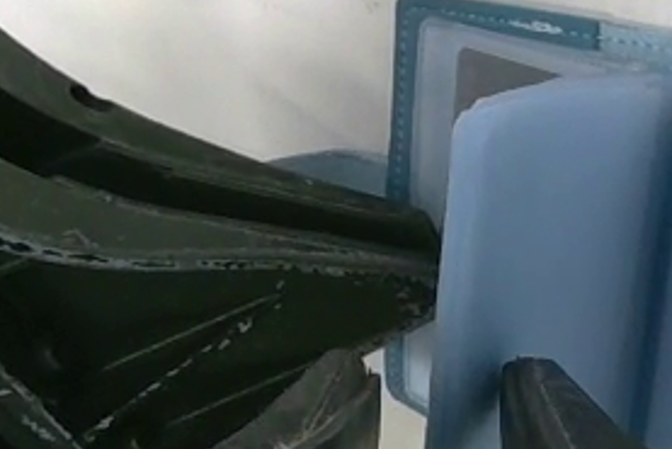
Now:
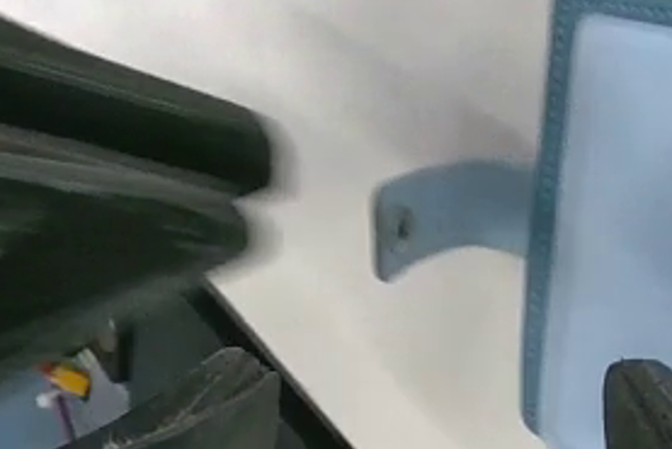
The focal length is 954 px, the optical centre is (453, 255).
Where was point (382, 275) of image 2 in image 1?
moved
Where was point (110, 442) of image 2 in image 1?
on the gripper
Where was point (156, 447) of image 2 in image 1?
on the gripper
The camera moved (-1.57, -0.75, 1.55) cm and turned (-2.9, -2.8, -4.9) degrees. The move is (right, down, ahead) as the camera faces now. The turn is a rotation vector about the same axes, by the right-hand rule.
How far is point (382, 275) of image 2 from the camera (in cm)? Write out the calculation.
Same point in image 1: it moved, so can't triangulate
Estimated depth ≈ 19.1 cm
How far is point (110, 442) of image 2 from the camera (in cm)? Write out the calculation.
Same point in image 1: it moves with the camera, so can't triangulate
Estimated depth ≈ 9.8 cm
